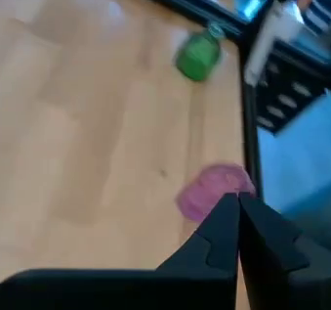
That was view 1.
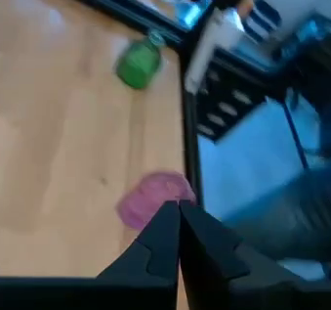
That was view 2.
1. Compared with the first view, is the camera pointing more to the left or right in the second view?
right
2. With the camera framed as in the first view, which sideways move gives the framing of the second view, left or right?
right
